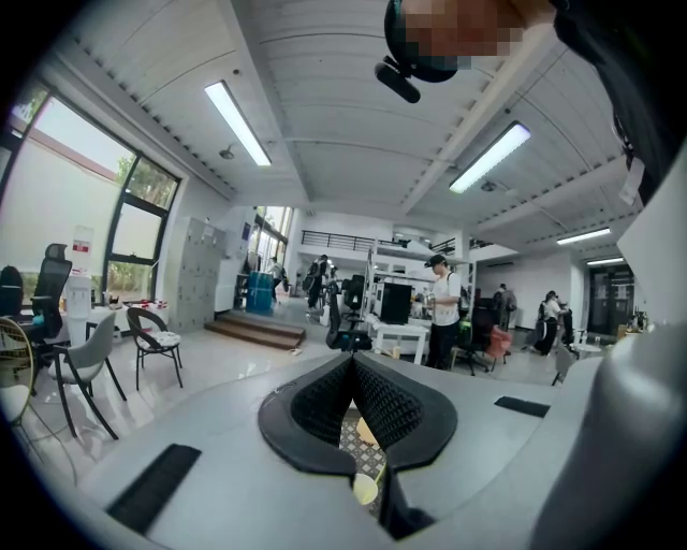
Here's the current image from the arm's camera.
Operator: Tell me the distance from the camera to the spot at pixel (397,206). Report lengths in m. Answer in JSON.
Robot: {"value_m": 3.08}
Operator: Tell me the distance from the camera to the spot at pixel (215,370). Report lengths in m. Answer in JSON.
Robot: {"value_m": 1.34}
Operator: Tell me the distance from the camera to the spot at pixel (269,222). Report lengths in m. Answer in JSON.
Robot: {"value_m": 4.79}
